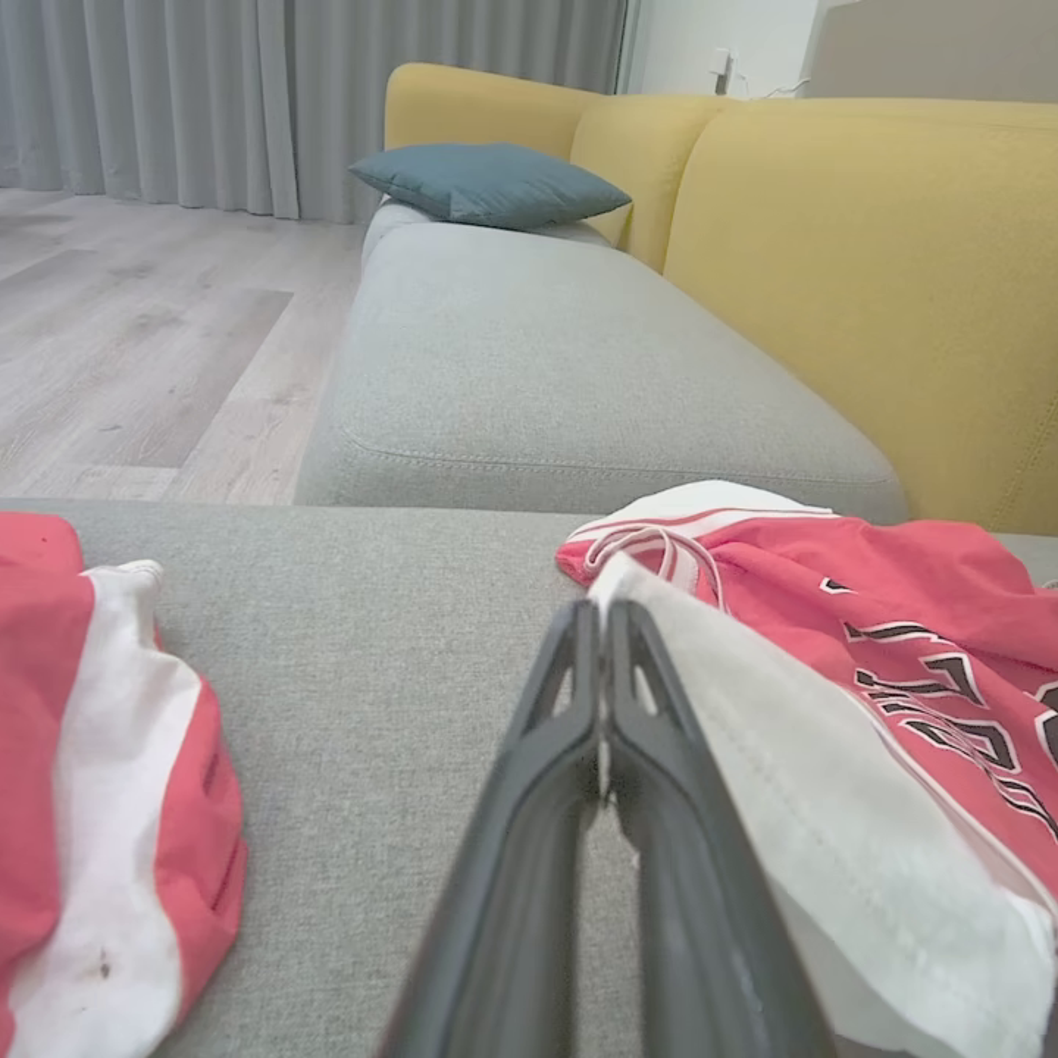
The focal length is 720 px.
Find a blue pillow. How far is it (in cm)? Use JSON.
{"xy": [491, 185], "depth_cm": 149.9}
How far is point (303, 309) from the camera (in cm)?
202.6
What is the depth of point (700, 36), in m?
2.239
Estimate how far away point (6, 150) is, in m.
2.873
